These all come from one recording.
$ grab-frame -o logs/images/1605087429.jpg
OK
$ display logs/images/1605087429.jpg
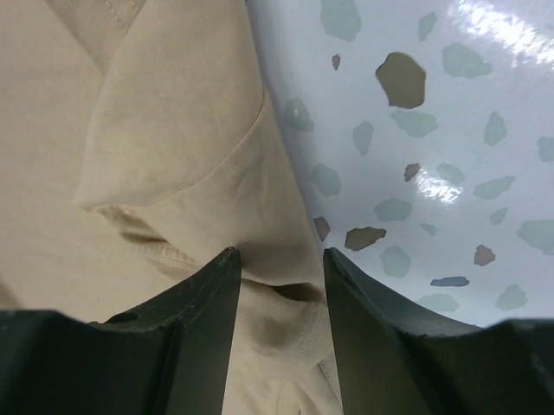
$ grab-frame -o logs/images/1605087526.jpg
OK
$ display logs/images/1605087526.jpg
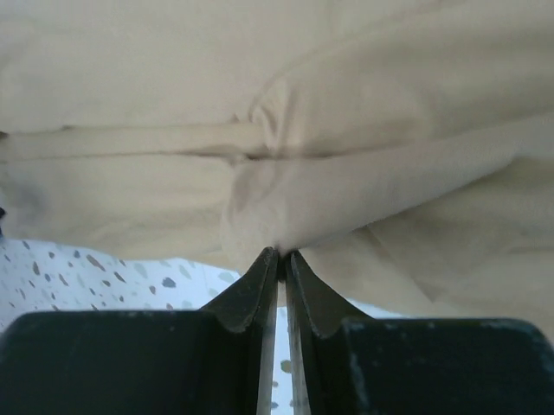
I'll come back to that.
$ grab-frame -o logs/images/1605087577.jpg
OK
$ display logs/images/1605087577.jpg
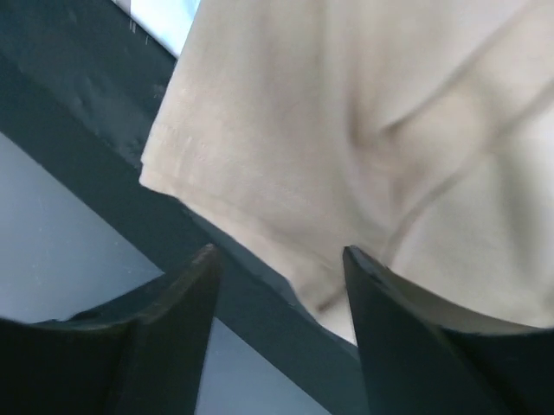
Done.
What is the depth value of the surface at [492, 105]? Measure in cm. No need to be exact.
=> 13 centimetres.
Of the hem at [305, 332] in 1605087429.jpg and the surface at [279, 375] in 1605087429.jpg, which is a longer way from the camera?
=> It's the surface at [279, 375] in 1605087429.jpg.
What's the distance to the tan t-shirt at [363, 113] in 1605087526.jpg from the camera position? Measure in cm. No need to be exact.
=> Depth: 18 centimetres.
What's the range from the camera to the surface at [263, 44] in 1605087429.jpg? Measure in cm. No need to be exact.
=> Around 13 centimetres.
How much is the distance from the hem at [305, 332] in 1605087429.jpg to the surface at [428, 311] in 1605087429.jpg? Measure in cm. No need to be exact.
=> ~11 centimetres
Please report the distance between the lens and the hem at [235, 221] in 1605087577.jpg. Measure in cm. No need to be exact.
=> Depth: 18 centimetres.
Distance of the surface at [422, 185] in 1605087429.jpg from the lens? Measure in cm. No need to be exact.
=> Close to 14 centimetres.
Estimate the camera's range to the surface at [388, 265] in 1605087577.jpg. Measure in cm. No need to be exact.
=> Estimated at 17 centimetres.
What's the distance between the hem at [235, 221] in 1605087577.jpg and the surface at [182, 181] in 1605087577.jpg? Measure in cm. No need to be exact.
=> My estimate is 4 centimetres.
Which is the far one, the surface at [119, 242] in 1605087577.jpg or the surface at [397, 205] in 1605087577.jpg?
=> The surface at [119, 242] in 1605087577.jpg is farther.
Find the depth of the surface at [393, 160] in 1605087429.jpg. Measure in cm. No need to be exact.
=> The surface at [393, 160] in 1605087429.jpg sits about 14 centimetres away.
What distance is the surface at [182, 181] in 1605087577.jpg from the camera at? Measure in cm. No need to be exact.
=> Approximately 18 centimetres.
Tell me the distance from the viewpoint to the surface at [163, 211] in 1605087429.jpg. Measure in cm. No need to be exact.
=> 15 centimetres or so.
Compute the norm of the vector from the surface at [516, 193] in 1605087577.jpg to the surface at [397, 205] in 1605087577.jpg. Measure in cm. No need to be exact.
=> Around 5 centimetres.
